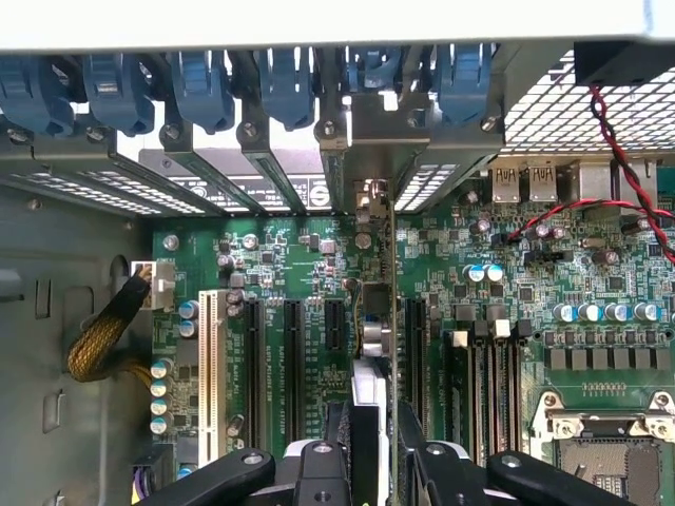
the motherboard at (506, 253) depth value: 0.214 metres
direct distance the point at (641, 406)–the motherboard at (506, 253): 0.102 metres
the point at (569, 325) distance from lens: 0.211 metres
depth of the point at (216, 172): 0.132 metres
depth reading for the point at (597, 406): 0.208 metres
